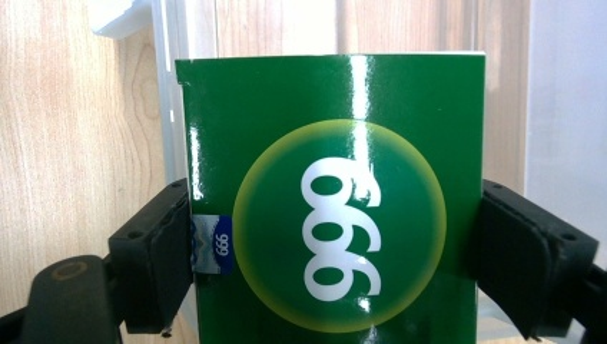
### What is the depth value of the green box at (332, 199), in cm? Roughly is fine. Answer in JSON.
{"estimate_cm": 7}

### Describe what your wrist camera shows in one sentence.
Two black gripper fingers are on either side of a glossy green box with a yellow-edged circle and white digits, with a clear plastic container and a light wood-grain surface around it.

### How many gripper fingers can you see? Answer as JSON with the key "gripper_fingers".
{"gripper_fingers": 2}

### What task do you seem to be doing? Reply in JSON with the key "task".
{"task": "gripping a green box over a clear plastic container, either picking it up or putting it in"}

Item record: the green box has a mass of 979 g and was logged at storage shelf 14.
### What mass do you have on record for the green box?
979 g

